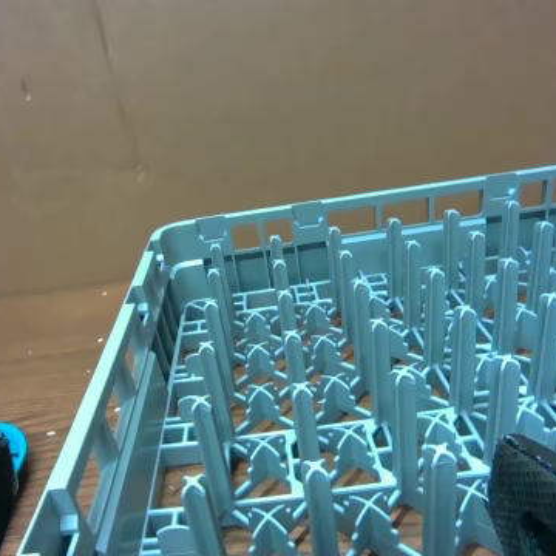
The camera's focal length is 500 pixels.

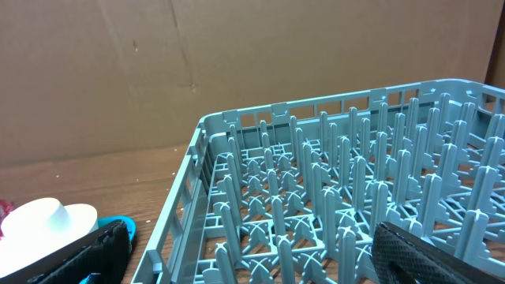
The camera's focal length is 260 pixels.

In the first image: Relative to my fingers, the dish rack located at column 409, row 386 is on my right.
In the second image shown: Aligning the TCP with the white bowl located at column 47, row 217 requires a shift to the left.
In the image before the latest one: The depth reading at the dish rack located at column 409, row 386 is 25.3 centimetres.
